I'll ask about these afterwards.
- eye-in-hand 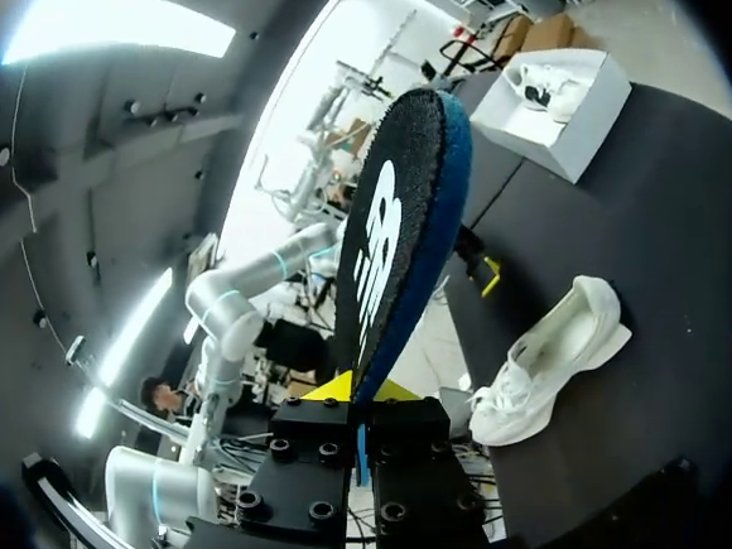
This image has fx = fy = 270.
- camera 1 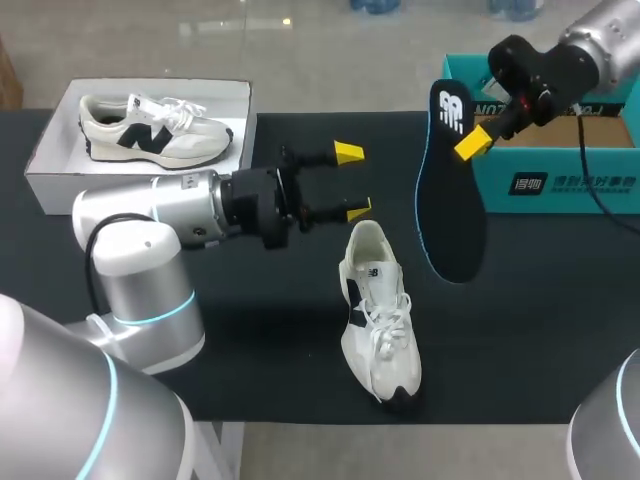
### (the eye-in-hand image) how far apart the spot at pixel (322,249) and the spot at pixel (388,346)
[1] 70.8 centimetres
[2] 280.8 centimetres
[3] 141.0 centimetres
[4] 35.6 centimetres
1

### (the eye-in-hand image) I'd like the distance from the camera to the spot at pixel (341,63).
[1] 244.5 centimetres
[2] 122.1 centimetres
2

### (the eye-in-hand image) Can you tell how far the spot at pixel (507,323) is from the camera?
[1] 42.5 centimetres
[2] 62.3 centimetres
1

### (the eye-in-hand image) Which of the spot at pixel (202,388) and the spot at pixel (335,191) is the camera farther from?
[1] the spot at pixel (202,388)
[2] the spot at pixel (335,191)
2

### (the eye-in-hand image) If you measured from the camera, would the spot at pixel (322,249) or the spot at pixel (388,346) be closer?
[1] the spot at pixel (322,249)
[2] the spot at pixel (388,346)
2

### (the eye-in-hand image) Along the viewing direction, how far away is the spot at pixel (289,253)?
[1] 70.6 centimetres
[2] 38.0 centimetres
1

